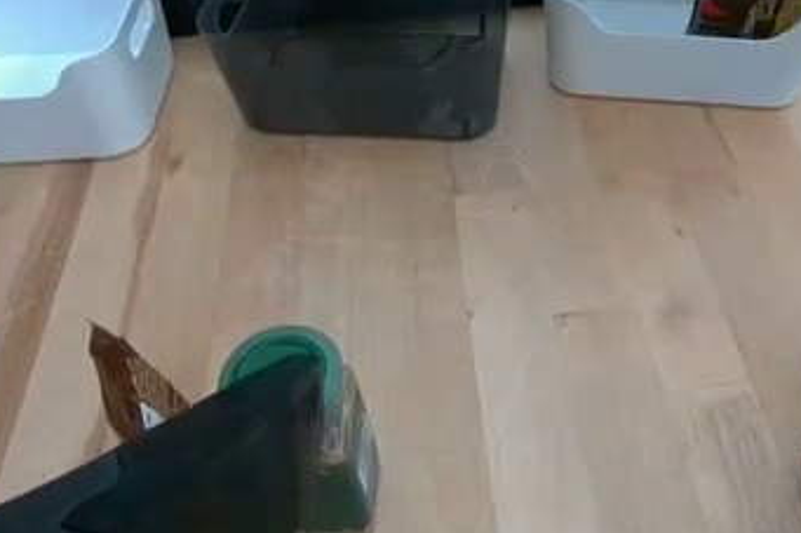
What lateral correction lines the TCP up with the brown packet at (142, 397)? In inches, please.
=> Just about 5.5 in left.
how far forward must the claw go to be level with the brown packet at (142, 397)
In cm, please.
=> 14.1 cm in the pointing direction.
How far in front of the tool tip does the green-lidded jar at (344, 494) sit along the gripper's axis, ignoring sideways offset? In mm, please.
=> Roughly 161 mm.
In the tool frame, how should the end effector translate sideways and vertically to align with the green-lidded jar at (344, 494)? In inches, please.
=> Shift 2.9 in left and 5.8 in down.
